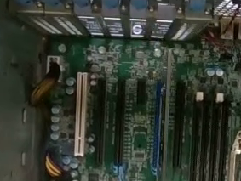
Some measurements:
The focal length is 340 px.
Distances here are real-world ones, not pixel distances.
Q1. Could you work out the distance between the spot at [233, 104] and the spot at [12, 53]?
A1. ~22.5 cm

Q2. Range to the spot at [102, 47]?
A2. ~35.4 cm

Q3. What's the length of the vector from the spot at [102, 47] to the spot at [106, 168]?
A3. ~12.9 cm

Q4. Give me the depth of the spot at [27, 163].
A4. ~31.2 cm

